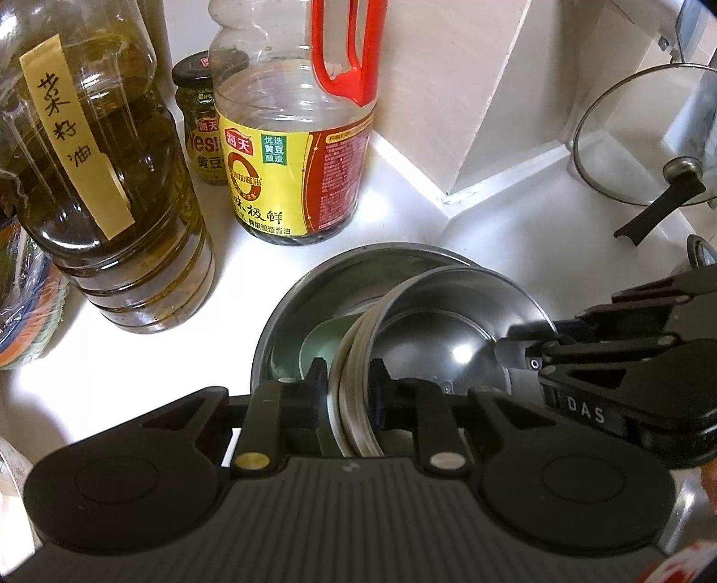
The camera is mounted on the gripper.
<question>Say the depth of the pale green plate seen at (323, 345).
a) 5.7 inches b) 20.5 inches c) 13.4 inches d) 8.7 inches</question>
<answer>d)</answer>
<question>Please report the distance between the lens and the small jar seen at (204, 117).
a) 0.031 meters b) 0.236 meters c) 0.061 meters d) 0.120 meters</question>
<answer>b)</answer>
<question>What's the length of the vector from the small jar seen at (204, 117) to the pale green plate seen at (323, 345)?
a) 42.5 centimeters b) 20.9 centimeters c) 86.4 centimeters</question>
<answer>b)</answer>
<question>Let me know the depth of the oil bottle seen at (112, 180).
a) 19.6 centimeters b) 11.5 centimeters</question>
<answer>b)</answer>
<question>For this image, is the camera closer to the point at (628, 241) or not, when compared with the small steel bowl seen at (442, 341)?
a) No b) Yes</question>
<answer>a)</answer>
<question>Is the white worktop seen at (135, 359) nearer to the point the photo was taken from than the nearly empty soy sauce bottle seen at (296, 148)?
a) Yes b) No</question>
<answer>b)</answer>
